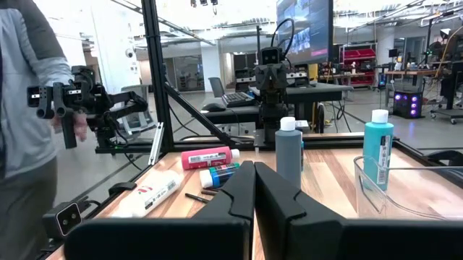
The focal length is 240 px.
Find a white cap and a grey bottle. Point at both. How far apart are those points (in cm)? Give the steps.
White cap: pixel (380, 114), depth ≈ 45.7 cm
Grey bottle: pixel (286, 134), depth ≈ 44.3 cm
Offset in the image plane ≈ 19.1 cm
Depth offset = 45.7 − 44.3 = 1.4 cm
Total distance = √(offset in the image plane² + depth offset²) = √(19.1² + 1.4²) = 19.2 cm
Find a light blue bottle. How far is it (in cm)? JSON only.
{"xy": [378, 128], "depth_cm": 45.0}
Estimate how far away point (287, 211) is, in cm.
6.3
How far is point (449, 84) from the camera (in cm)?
411.1
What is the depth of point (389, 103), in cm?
483.0
